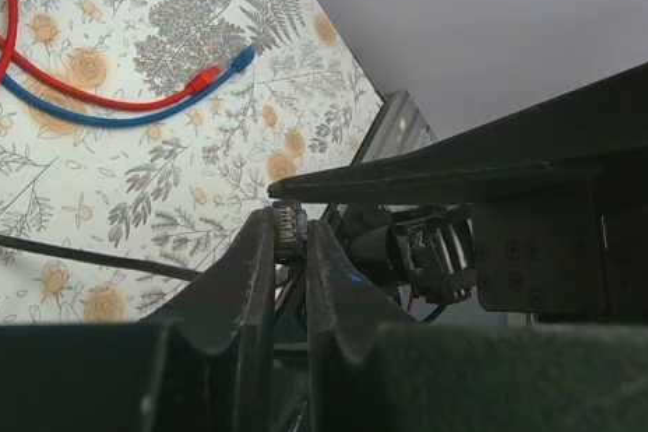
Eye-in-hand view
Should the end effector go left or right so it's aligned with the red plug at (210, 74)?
With respect to the fingers, the red plug at (210, 74) is located on the left.
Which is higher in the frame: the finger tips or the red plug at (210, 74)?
In the frame, the red plug at (210, 74) appears higher than the finger tips.
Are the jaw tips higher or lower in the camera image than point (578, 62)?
In the camera image, the jaw tips appear lower than point (578, 62).
